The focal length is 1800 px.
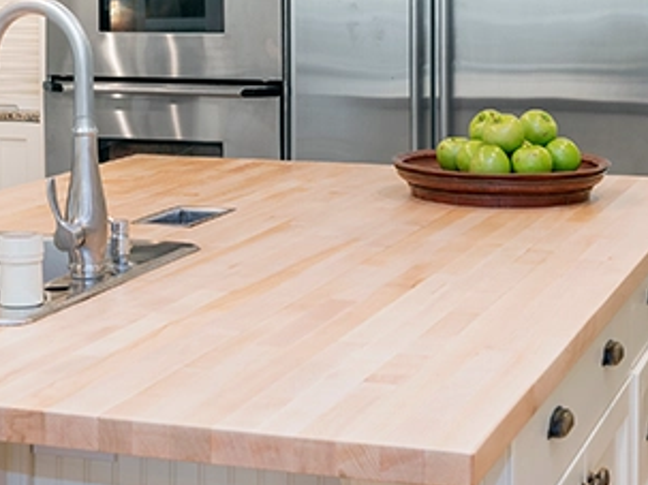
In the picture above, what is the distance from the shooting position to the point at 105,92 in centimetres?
505

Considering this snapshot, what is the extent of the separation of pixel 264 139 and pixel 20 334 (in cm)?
281

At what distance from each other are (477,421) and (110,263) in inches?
35.9

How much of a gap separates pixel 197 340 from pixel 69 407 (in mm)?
338

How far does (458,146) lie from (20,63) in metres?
2.43

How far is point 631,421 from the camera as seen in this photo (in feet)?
9.18

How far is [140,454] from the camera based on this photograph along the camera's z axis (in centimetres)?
172

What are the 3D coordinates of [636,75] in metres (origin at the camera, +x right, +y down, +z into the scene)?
(0.78, -0.42, 4.50)

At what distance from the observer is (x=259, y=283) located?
247 centimetres

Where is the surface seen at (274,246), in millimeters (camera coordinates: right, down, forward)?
(-77, 6, 2782)

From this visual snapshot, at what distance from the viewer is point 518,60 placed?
4.58m

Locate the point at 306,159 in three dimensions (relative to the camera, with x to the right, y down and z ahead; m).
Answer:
(-0.05, -0.23, 4.87)

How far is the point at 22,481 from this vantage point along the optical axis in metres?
2.29

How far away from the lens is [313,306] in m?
2.30

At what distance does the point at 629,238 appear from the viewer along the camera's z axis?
2.86 m

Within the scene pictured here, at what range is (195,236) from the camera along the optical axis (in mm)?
2878
